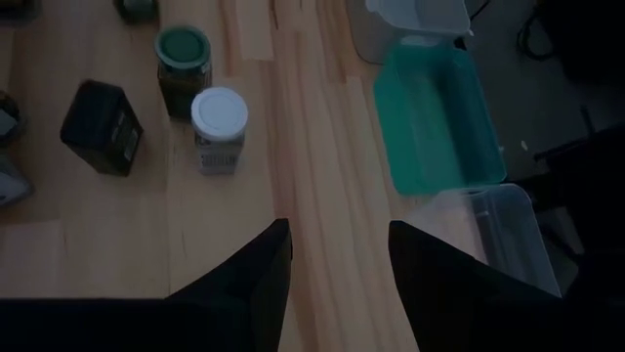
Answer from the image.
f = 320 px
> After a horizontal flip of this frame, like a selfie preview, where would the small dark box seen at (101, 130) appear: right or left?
Right.
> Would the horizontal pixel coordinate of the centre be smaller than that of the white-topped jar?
No.
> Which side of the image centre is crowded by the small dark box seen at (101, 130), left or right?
Left.
